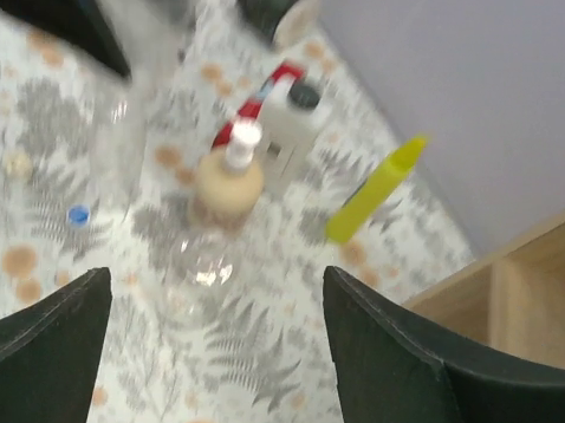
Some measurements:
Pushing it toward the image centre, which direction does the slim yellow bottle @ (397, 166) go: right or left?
left

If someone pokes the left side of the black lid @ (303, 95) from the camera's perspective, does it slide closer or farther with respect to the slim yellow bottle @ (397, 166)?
closer

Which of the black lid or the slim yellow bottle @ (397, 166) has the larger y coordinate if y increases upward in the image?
the black lid

